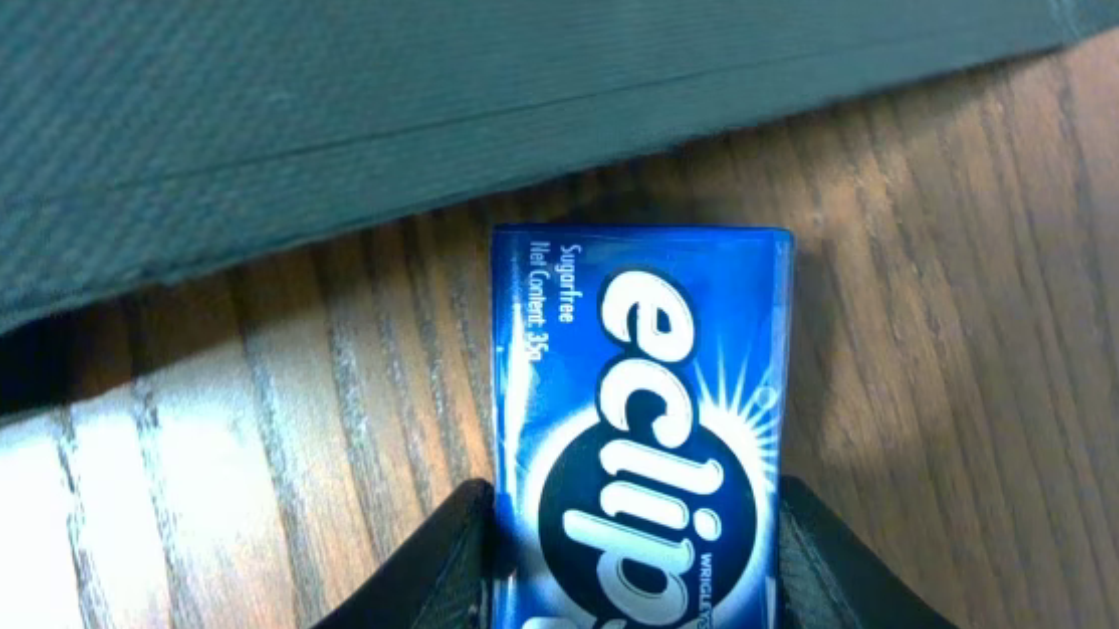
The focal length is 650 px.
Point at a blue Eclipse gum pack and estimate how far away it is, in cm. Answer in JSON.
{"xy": [639, 308], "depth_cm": 7.8}
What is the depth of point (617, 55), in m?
0.062
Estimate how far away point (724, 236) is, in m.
0.079
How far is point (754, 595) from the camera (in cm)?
7.9
